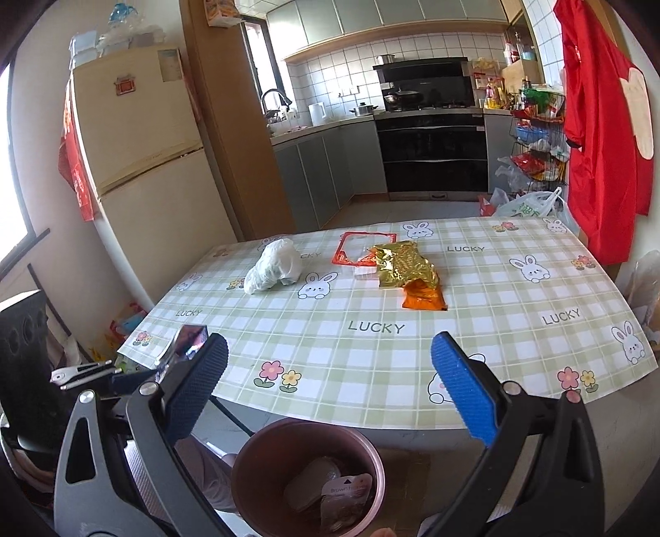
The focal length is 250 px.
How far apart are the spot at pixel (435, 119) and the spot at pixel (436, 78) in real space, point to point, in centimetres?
60.1 cm
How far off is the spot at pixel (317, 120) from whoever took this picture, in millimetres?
2445 mm
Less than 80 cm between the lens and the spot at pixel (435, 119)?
no
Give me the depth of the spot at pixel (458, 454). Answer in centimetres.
52.5 cm
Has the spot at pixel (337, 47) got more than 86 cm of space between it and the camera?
yes
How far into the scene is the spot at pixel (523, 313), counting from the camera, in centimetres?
34.0 cm
